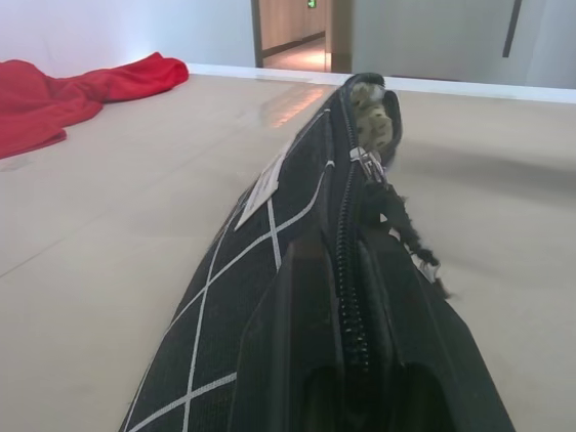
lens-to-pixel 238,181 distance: 341 millimetres
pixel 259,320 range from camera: 66 millimetres
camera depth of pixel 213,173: 358 millimetres
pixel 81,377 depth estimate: 175 millimetres
